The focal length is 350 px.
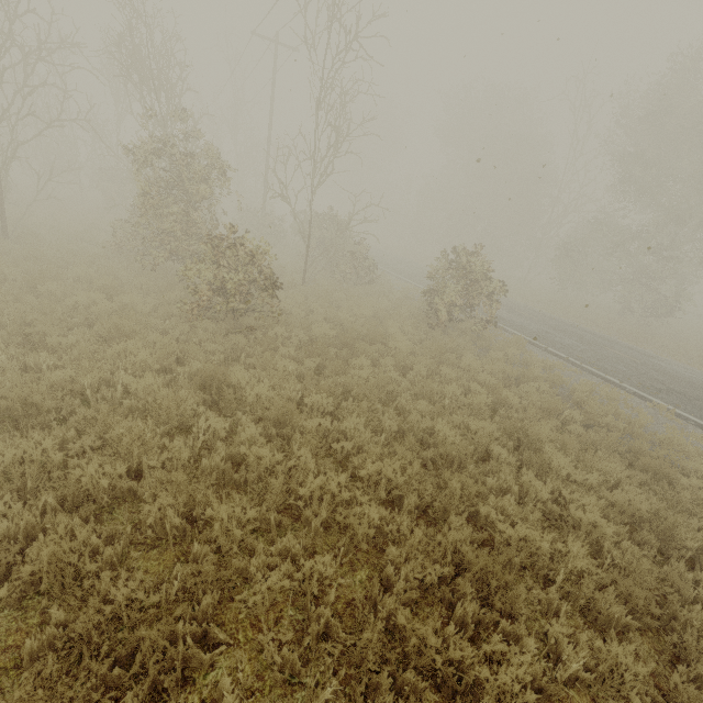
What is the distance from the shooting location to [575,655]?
3.45 meters

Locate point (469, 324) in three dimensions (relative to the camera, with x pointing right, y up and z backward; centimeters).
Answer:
(448, 102, -1333)

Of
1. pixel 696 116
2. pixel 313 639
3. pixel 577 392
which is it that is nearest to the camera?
pixel 313 639

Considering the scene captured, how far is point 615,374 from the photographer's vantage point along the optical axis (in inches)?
485

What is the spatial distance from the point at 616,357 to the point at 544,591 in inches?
522

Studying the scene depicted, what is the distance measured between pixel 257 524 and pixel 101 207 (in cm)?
2621

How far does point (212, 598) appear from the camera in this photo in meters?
3.30

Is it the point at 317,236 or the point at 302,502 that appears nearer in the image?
the point at 302,502

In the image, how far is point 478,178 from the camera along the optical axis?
3372cm

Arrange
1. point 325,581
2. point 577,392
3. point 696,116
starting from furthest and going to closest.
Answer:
point 696,116, point 577,392, point 325,581

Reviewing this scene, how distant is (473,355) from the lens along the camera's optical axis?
1195cm

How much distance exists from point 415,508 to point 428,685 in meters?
1.95

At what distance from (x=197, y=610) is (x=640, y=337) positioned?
76.4 feet

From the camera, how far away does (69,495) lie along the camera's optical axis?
4.10m

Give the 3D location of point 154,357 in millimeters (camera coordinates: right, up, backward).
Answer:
(-3870, -119, -6898)

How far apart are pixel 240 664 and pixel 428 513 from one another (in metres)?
3.01

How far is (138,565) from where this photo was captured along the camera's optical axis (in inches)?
147

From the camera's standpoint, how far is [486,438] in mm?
6535

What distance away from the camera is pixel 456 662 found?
10.9 ft

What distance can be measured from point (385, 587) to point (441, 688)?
101 cm

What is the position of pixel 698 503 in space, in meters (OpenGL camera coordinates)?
(6.18, -2.71, -6.27)

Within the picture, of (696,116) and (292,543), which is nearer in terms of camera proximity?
(292,543)

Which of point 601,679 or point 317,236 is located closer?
point 601,679
